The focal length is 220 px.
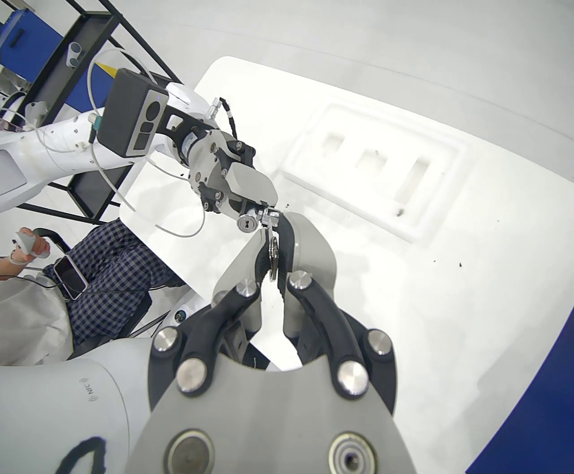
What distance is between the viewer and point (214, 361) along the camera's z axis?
0.06 meters

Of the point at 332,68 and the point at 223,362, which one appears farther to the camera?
the point at 332,68

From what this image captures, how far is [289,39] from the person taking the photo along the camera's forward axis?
4.434 feet

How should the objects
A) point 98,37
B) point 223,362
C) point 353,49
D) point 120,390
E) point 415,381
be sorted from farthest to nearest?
point 353,49 → point 98,37 → point 415,381 → point 120,390 → point 223,362

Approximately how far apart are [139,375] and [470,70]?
1.74 metres

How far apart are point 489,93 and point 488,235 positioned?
1.10m

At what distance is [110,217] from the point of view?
1452 millimetres

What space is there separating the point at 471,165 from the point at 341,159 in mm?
257

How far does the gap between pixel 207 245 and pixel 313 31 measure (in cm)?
158.0

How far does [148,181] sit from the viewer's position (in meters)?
0.62

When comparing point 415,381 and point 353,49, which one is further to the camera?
point 353,49

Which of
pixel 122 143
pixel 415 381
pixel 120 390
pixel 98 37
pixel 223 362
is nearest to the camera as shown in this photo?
pixel 223 362

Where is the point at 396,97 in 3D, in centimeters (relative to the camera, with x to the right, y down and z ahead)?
(61.4, -68.9, 107.9)

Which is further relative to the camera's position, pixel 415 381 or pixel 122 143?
pixel 415 381

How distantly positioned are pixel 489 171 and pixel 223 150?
1.632 feet

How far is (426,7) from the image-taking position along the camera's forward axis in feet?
3.66

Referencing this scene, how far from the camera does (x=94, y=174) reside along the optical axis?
102.6cm

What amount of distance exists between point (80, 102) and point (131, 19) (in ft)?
4.49

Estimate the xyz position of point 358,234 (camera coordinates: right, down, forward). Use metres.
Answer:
(0.162, 0.012, 0.436)

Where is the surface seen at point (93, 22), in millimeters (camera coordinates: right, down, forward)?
(-717, -795, 724)

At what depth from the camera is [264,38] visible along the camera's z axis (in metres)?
1.42

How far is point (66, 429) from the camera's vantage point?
221 mm

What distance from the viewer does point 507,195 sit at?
369mm
